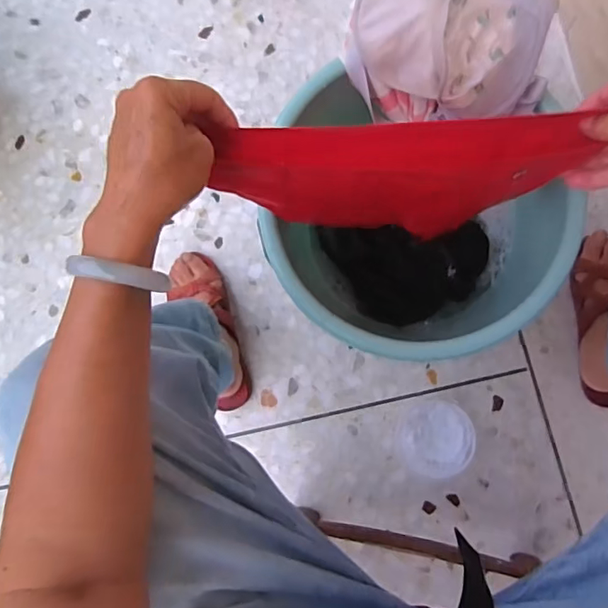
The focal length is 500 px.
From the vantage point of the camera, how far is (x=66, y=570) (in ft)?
0.921

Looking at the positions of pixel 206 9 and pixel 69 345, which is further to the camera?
pixel 206 9

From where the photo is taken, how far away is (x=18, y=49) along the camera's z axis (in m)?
0.887

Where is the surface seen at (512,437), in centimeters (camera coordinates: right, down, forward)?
(31.8, 20.2, 75.2)

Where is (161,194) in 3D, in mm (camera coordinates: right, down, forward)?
(-84, -66, 304)

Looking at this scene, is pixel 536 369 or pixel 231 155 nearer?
pixel 231 155

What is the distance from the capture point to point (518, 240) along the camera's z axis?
2.029 ft

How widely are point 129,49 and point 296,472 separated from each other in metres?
0.756

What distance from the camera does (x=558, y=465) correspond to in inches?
29.27

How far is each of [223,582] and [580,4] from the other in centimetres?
84.0

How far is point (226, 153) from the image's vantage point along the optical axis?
386 millimetres

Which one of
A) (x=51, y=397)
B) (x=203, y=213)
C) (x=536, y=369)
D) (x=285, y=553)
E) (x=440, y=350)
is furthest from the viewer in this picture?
(x=203, y=213)

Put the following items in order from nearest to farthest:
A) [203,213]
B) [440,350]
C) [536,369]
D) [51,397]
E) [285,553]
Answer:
[51,397] → [285,553] → [440,350] → [536,369] → [203,213]

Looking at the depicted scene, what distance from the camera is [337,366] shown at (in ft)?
2.592

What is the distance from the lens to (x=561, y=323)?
74.5cm

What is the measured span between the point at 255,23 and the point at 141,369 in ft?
2.385

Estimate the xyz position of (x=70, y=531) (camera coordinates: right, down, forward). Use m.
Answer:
(-0.124, 0.122, 0.283)

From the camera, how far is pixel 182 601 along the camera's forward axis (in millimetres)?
356

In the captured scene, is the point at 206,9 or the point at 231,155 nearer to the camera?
the point at 231,155

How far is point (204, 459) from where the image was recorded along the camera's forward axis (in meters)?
0.379

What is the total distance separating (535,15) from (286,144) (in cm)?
26.6

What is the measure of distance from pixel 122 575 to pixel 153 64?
810 millimetres

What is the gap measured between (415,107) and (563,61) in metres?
0.421
